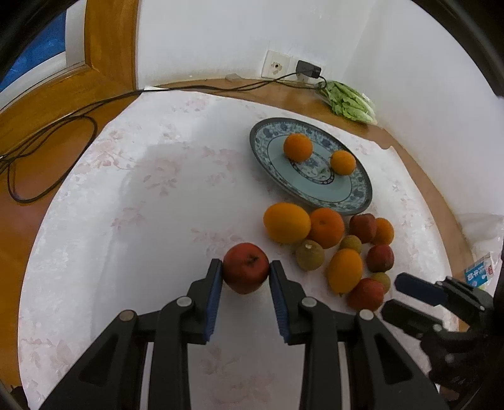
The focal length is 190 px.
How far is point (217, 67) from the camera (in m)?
0.359
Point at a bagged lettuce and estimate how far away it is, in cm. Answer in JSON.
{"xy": [350, 102], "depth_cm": 40.4}
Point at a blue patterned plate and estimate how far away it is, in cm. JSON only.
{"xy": [359, 196], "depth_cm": 21.4}
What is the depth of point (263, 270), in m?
0.107
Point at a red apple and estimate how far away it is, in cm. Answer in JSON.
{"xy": [246, 270], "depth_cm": 10.4}
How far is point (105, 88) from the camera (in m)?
0.238
